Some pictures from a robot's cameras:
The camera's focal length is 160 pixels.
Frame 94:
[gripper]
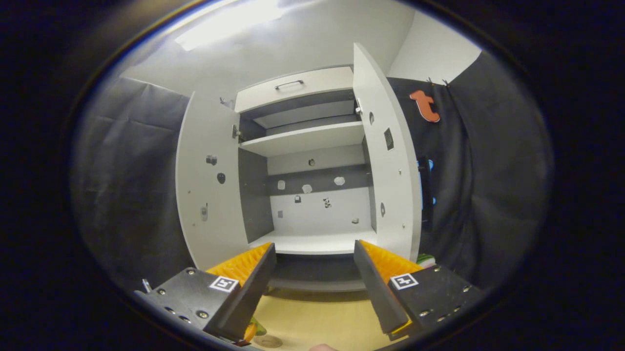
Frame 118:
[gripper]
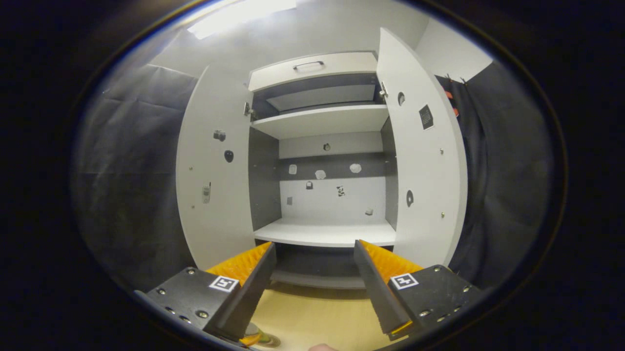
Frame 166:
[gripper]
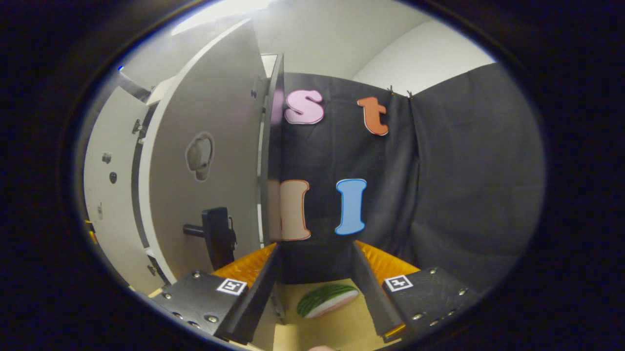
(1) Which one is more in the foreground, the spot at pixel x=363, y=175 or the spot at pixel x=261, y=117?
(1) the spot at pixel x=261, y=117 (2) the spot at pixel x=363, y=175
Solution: 1
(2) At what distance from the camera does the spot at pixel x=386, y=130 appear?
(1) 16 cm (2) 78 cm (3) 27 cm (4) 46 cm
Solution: 2
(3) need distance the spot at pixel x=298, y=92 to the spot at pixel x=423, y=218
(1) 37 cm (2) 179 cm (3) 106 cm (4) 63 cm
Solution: 3
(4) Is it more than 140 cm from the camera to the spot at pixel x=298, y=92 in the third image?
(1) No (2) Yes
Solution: 1
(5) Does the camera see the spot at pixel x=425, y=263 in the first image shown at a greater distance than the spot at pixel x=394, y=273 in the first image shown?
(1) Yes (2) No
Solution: 1
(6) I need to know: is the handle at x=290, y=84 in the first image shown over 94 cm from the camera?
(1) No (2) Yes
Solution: 1
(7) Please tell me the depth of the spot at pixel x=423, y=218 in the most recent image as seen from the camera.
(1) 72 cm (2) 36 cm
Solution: 1
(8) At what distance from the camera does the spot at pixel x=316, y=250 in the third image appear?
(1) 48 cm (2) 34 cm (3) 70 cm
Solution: 3
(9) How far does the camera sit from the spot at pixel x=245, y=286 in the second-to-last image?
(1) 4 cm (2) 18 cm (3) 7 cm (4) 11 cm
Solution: 3
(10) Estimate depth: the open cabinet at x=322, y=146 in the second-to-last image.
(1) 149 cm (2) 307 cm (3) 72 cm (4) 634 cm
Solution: 3
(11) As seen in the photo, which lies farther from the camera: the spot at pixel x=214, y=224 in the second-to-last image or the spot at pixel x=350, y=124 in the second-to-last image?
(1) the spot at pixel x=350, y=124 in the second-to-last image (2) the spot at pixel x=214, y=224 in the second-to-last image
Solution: 1
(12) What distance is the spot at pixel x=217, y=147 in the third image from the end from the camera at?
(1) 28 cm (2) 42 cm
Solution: 2
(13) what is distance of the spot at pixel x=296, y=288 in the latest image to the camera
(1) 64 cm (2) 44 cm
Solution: 1
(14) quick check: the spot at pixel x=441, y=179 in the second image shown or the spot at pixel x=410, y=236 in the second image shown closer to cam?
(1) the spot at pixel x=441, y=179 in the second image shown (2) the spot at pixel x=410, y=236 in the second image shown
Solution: 1
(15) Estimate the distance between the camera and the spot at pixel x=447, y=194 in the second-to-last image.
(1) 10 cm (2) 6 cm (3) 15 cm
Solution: 3
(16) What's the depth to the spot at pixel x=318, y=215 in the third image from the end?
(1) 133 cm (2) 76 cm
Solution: 2
